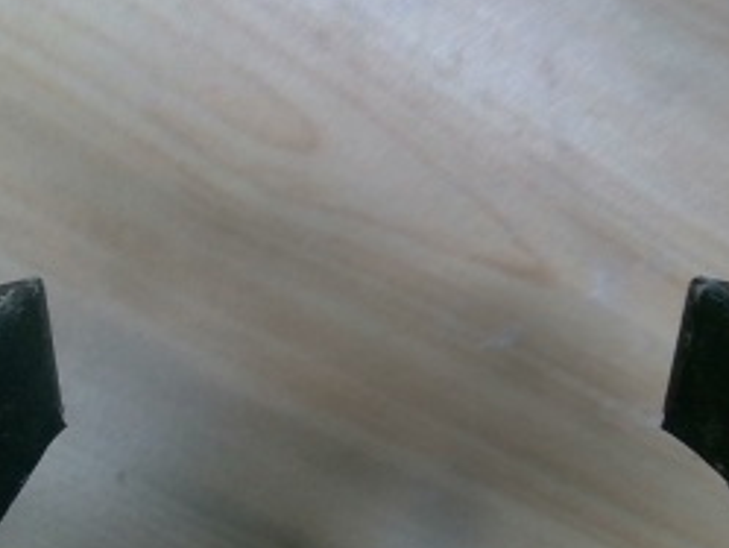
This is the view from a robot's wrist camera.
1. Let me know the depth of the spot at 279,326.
About 12.0 centimeters
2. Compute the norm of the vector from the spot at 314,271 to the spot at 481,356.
About 3.6 centimeters
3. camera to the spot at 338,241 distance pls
About 11.8 centimeters
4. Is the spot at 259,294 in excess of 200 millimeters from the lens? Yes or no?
No
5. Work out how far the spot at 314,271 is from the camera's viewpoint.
About 11.9 centimeters
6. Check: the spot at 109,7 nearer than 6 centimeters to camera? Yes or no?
No
